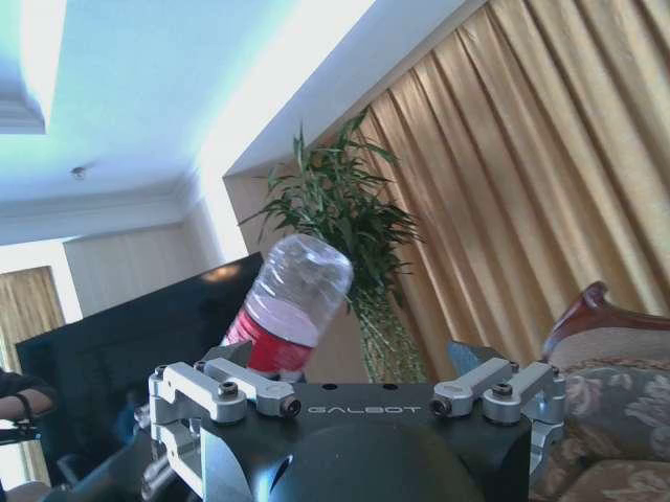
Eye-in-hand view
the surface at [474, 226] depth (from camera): 241.4 cm
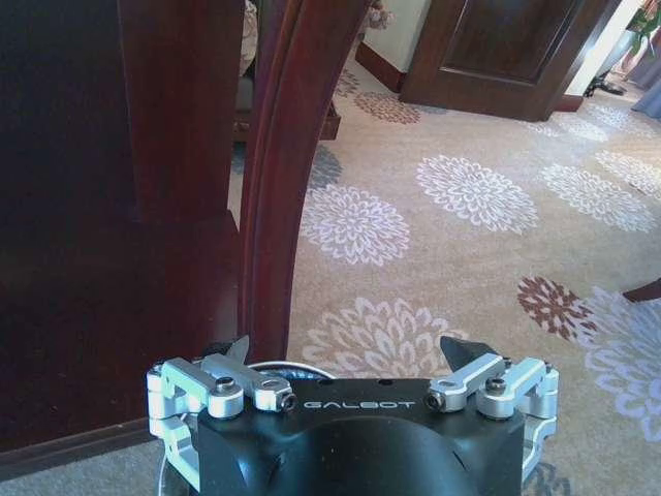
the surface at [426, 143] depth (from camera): 158.5 cm
